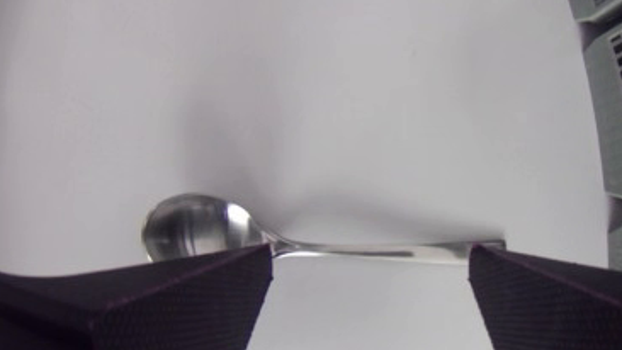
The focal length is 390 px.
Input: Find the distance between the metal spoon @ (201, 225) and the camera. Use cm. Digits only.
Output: 12.0
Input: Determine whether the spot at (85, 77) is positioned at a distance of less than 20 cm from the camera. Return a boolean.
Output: true
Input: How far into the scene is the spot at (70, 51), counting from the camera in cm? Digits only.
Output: 12.6
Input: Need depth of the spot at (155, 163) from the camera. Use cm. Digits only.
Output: 12.6
